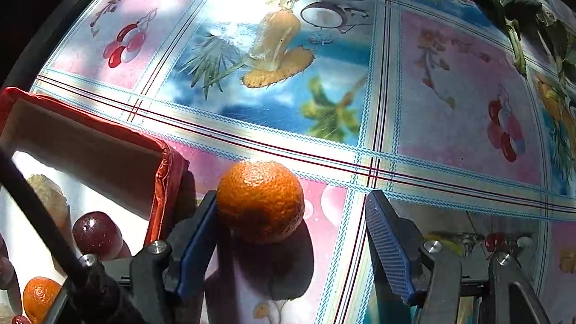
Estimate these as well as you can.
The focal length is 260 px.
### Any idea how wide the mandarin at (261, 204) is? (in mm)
Best guess: 34 mm.

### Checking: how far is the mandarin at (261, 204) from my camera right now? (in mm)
Its depth is about 94 mm.

